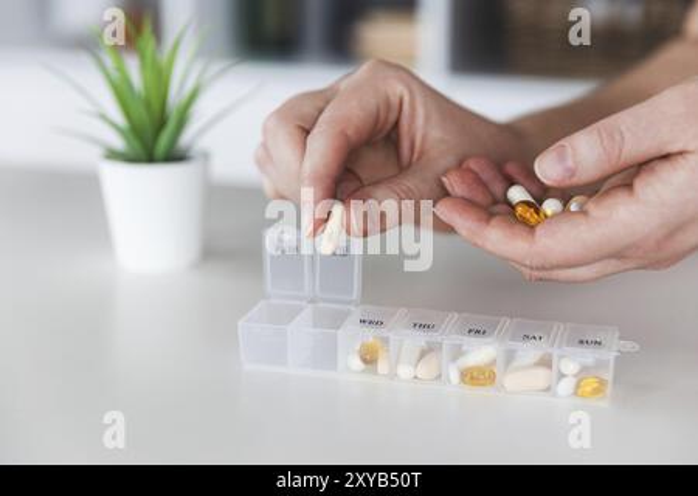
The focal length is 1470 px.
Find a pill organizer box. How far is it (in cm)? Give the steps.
Pixel: (411, 337)
Edges: (256, 306), (613, 374)
Apparent size = √((613 − 256)² + (374 − 306)²) = 363 px
Real size ≈ 14.7 cm
Distance from the camera = focal length × real size / apparent size = 1470 × 14.7 / 363 = 59.5 cm
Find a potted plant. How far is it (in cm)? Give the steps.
Pixel: (154, 152)
Edges: (148, 22), (157, 270)
Apparent size = √((157 − 148)² + (270 − 22)²) = 248 px
Real size ≈ 12.4 cm
Distance from the camera = focal length × real size / apparent size = 1470 × 12.4 / 248 = 73.5 cm
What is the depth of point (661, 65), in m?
0.86
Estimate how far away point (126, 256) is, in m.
0.73
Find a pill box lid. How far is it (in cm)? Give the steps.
Pixel: (287, 264)
Edges: (279, 223), (292, 298)
Apparent size = √((292 − 279)² + (298 − 223)²) = 76 px
Real size ≈ 3.3 cm
Distance from the camera = focal length × real size / apparent size = 1470 × 3.3 / 76 = 63.8 cm
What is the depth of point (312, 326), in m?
0.60
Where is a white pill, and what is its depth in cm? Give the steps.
Pixel: (332, 230)
Edges: (326, 254), (340, 202)
Apparent size = √((340 − 326)² + (254 − 202)²) = 54 px
Real size ≈ 2.4 cm
Distance from the camera = focal length × real size / apparent size = 1470 × 2.4 / 54 = 65.3 cm
